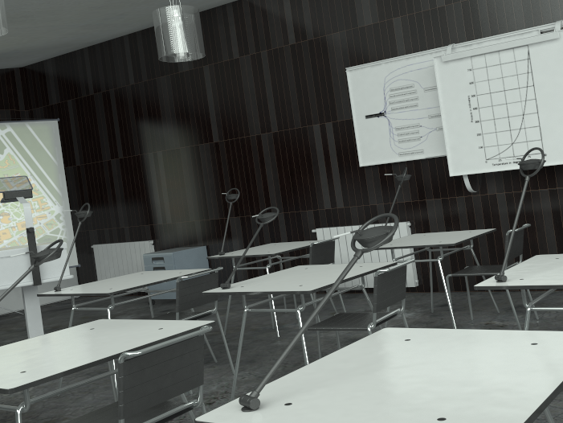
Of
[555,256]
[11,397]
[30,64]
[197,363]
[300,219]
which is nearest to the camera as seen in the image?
[197,363]

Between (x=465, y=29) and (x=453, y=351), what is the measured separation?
4.95m

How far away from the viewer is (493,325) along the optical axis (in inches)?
200

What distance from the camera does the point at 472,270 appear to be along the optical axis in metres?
5.05

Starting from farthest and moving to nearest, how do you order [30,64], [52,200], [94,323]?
[30,64] → [52,200] → [94,323]

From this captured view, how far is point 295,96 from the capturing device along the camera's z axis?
24.4 ft

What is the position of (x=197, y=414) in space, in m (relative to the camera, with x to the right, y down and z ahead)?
(-0.45, 1.08, 3.91)

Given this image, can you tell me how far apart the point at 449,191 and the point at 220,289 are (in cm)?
334

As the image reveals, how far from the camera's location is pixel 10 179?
5.77 m

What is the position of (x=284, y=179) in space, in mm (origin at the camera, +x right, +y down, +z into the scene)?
(36, -341, 7625)

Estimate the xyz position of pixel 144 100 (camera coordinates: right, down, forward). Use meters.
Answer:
(-1.68, -1.35, 8.77)

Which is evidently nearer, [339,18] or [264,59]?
[339,18]

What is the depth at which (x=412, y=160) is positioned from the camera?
671 cm

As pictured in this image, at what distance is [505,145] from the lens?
19.5 ft

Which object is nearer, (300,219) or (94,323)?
(94,323)

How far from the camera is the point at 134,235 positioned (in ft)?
29.9

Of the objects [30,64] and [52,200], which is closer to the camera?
[52,200]

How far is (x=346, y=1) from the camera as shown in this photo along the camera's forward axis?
699cm

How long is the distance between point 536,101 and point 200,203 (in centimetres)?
411

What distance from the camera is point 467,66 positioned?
6.06 meters

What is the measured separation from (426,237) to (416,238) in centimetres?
8

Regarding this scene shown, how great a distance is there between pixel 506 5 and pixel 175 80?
4010 mm

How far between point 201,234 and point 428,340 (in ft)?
21.3
